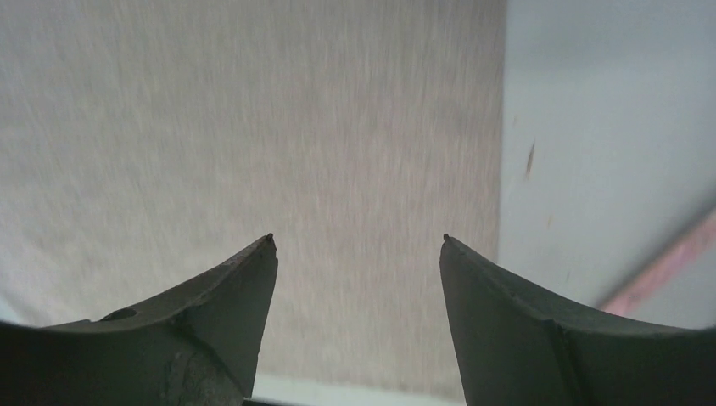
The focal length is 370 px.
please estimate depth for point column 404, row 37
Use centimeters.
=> 19 centimeters
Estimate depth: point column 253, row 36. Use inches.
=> 8 inches
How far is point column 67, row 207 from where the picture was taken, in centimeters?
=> 30 centimeters
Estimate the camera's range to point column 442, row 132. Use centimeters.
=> 20 centimeters
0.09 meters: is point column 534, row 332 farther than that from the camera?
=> No
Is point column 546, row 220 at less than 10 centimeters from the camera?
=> No
